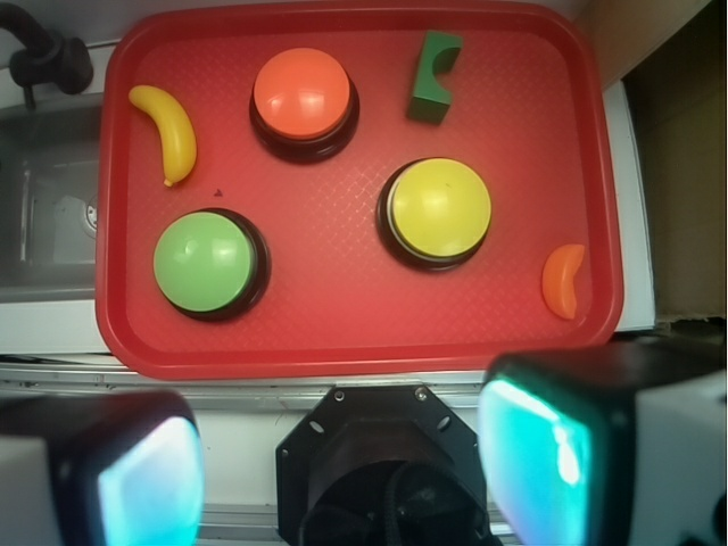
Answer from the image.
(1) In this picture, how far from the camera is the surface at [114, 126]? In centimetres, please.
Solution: 28.5
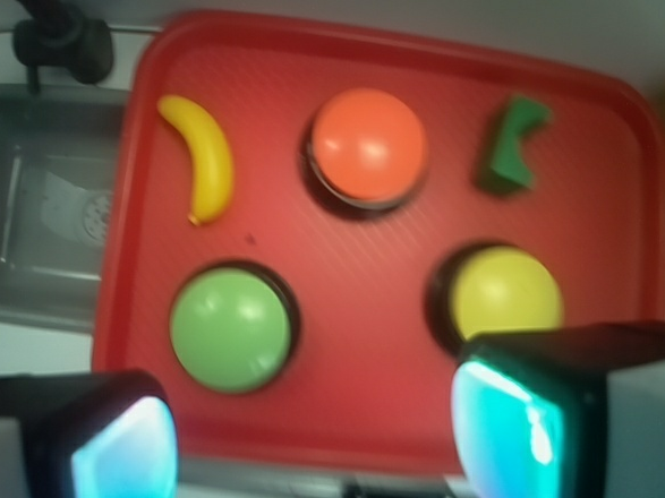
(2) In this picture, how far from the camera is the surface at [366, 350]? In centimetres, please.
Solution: 25.4
